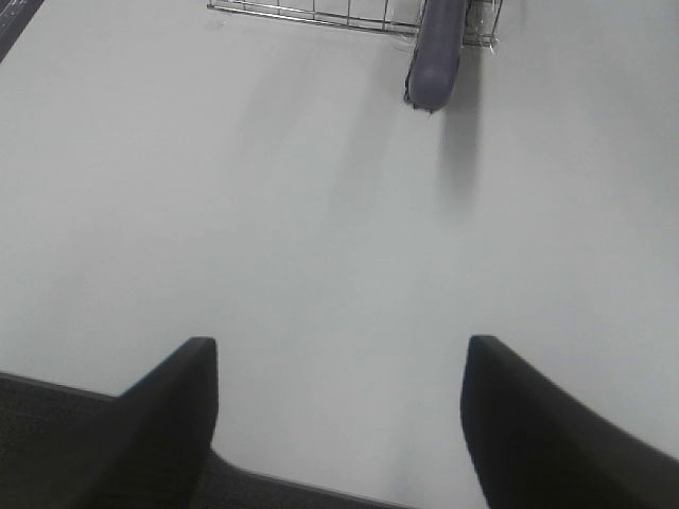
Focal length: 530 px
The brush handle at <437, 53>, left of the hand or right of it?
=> right
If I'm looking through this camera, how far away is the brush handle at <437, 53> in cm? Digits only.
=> 32.1
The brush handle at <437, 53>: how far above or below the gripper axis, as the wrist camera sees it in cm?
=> up 6.1
